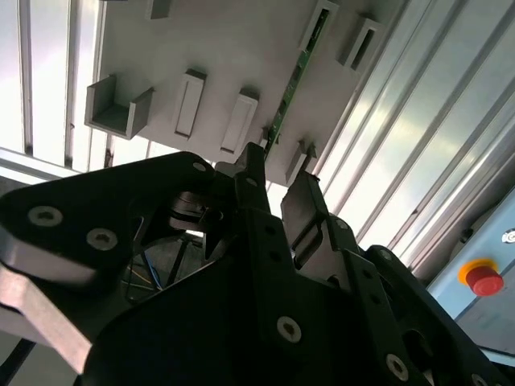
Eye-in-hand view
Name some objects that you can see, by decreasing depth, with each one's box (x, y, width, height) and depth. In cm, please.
blue control box: [428, 191, 87, 176]; 36.2 cm
red emergency stop button: [466, 266, 38, 31]; 29.9 cm
green circuit board: [265, 9, 64, 149]; 24.0 cm

